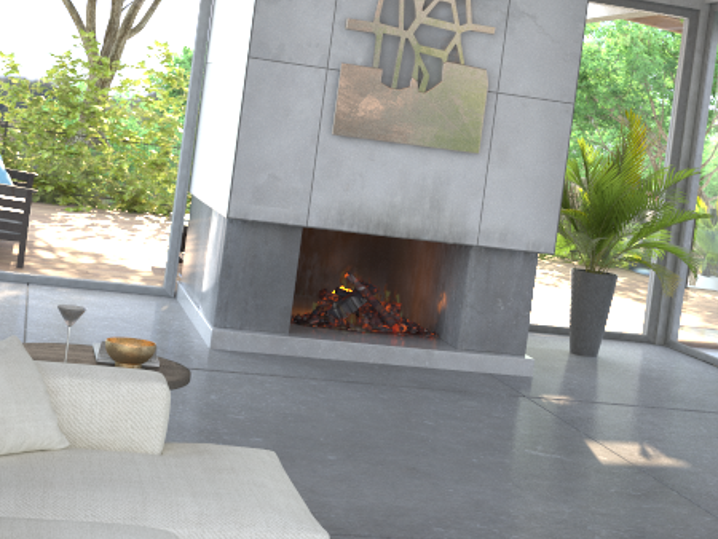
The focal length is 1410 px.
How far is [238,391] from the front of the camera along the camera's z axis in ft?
23.5

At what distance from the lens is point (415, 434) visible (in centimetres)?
667

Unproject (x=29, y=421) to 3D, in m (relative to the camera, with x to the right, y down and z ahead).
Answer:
(-0.95, 0.44, 4.18)

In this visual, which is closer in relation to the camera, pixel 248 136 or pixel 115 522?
pixel 115 522

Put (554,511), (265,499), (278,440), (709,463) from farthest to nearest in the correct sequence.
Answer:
(709,463)
(278,440)
(554,511)
(265,499)

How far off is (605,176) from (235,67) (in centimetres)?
289

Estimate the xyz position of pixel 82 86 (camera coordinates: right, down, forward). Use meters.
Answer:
(-1.97, -1.30, 10.09)

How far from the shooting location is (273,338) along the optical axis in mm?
8421

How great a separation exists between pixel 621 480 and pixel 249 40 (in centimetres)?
346

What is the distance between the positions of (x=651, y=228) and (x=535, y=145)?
169 cm

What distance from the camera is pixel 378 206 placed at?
8460 mm

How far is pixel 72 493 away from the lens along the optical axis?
3.86 metres

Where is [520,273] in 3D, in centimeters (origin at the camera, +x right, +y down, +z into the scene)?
(101, 2, 884)

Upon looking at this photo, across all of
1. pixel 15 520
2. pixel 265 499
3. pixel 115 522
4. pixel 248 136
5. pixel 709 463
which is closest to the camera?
pixel 15 520

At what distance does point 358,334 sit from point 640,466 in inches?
107

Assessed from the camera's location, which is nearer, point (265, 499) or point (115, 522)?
point (115, 522)

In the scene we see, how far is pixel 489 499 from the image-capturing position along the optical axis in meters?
5.62

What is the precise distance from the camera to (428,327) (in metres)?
9.46

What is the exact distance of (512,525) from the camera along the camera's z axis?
528 cm

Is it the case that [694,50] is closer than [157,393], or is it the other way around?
[157,393]

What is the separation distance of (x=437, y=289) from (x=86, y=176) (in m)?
2.72

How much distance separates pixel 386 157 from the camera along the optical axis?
843cm

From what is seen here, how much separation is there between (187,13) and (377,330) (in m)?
2.87
